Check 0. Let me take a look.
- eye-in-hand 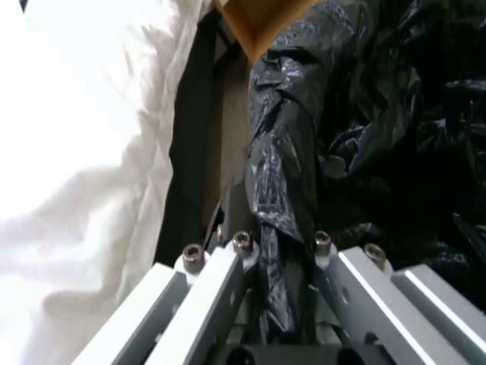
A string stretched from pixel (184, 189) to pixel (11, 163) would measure 12.4 inches.
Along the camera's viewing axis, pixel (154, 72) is 19.5 inches out.
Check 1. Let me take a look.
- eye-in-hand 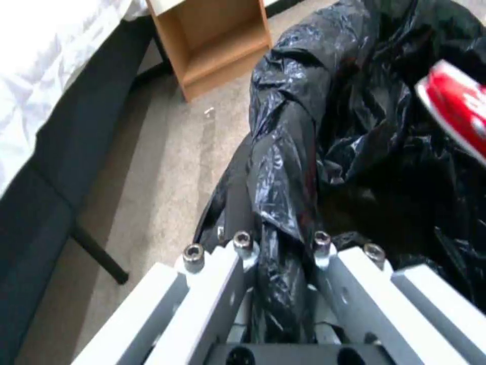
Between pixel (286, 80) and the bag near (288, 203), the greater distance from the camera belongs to pixel (286, 80).
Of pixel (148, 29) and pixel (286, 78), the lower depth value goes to pixel (286, 78).
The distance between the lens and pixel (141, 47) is 37.7 inches.
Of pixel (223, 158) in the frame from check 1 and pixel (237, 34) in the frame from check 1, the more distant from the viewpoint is pixel (237, 34) in the frame from check 1.
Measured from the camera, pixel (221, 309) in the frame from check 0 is 3.0 inches away.
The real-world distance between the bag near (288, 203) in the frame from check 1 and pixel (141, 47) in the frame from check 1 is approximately 40.5 inches.
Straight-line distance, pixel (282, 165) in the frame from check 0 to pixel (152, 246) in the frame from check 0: 11.8 inches.
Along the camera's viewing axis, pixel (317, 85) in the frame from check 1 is 5.0 inches out.
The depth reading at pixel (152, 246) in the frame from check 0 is 13.9 inches.
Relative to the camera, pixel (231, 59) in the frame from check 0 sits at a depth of 52.9 inches.
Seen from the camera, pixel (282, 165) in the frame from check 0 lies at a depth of 4.0 inches.
